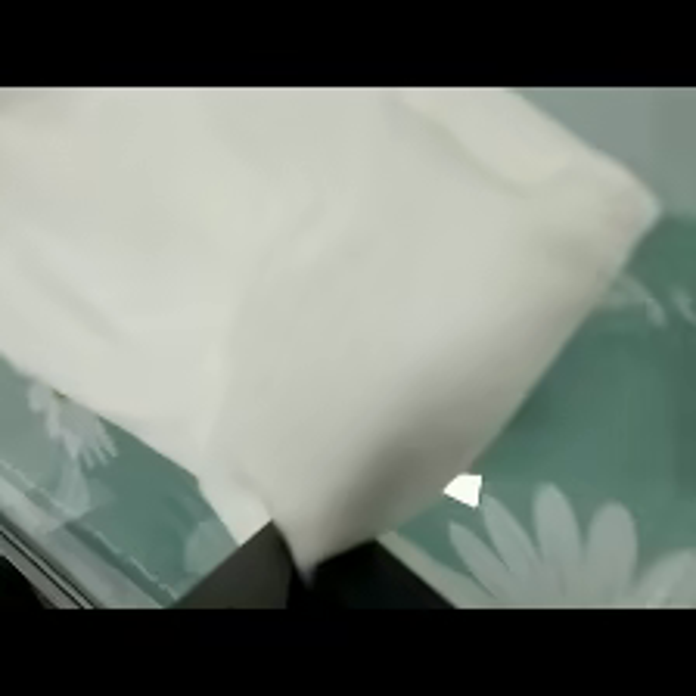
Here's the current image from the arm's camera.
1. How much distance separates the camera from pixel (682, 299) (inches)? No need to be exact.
Looks like 7 in.
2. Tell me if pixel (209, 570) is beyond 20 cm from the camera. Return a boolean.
true
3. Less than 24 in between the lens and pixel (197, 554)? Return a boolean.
true
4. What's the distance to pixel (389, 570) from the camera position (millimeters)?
Approximately 150 mm.
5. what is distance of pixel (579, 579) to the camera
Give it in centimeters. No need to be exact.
21 cm, roughly.
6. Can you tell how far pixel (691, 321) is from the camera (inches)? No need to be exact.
Close to 7 in.
